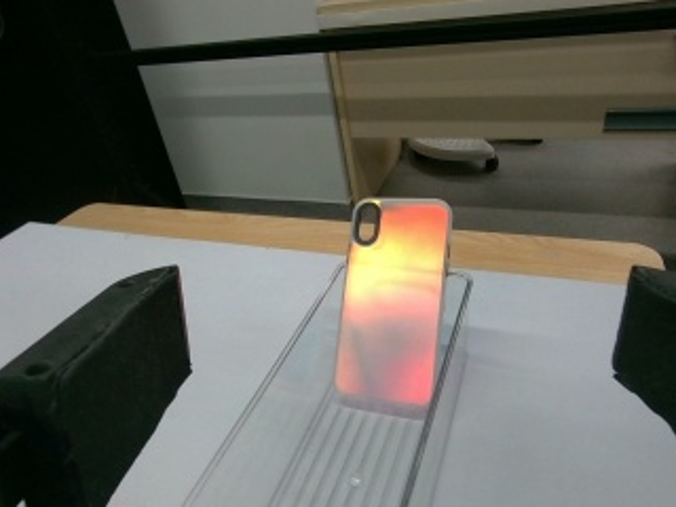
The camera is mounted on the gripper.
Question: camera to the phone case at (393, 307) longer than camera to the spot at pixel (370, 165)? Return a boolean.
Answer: False

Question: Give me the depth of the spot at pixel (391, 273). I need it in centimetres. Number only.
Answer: 32.3

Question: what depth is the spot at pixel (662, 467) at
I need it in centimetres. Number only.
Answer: 25.5

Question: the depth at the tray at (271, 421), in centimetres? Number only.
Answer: 27.4

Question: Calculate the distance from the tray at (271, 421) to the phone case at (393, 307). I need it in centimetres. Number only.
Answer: 11.0

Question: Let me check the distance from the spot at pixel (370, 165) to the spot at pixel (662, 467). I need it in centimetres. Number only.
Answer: 160.3

